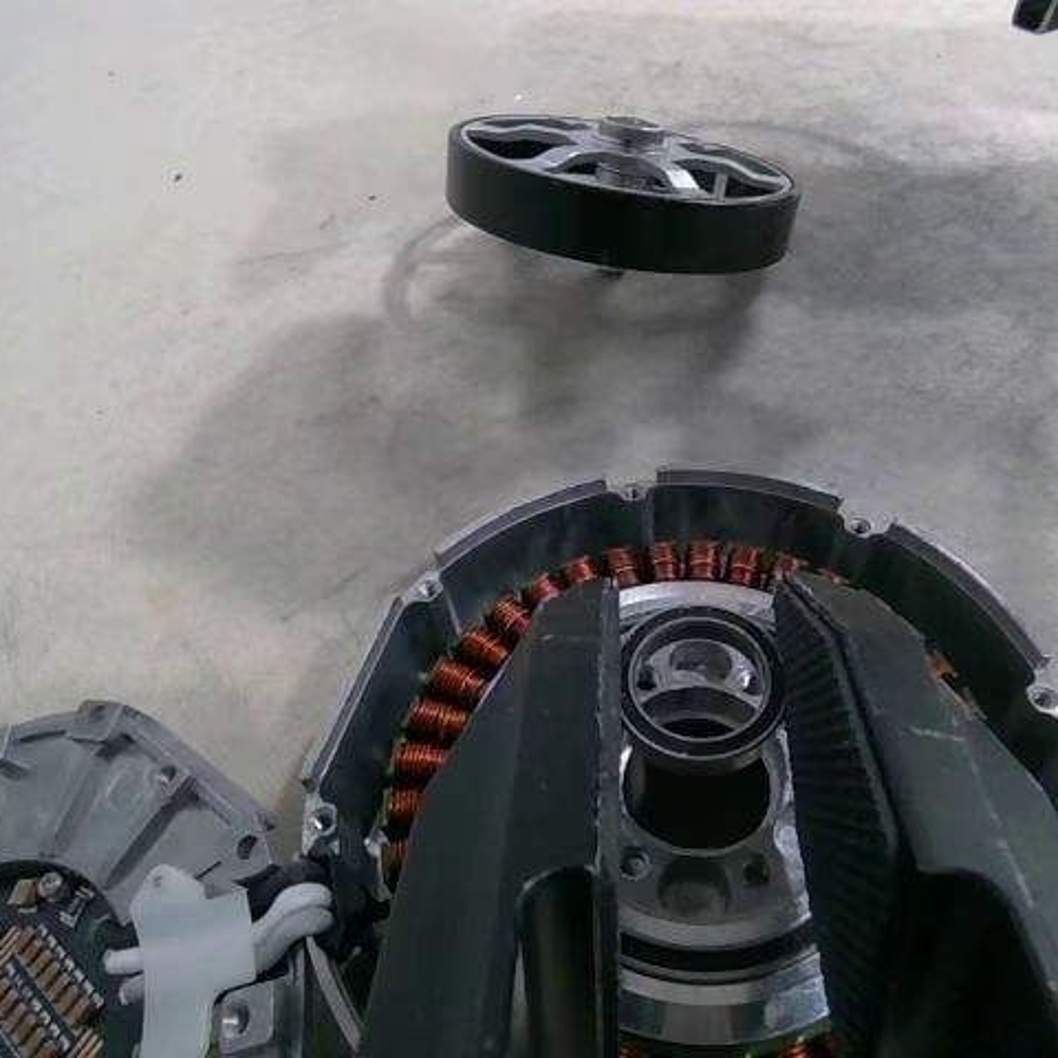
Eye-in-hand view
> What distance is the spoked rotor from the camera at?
Roughly 17.3 centimeters.
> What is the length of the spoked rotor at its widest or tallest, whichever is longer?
It's about 7.7 centimeters long.
